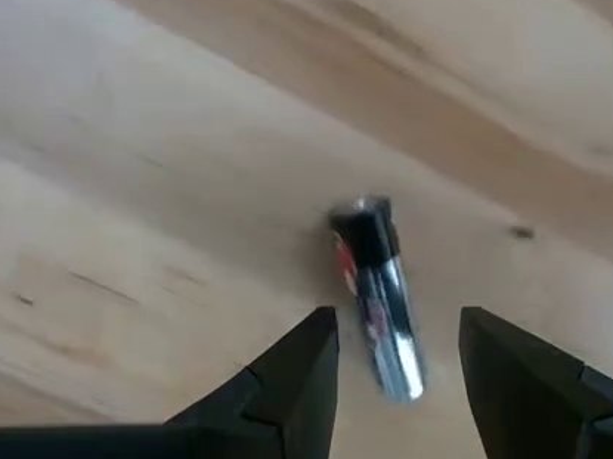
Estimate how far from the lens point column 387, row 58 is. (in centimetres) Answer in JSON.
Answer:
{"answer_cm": 10.6}
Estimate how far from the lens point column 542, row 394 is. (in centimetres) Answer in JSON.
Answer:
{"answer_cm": 6.4}
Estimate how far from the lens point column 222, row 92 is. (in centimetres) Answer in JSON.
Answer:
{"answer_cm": 11.2}
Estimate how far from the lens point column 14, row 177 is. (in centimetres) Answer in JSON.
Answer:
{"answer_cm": 12.4}
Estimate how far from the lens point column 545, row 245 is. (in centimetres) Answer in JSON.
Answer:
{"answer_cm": 11.5}
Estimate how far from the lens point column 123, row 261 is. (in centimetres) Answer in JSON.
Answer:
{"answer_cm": 12.8}
